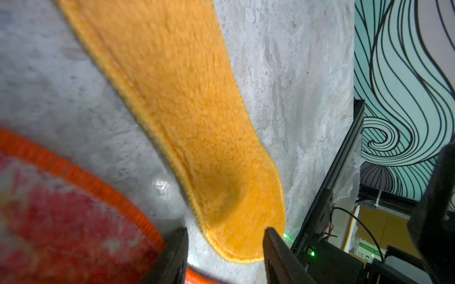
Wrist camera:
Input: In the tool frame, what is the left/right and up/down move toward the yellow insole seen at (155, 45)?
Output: left by 2.9 centimetres, up by 9.3 centimetres
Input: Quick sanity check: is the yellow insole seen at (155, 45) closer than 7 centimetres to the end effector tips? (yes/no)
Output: no
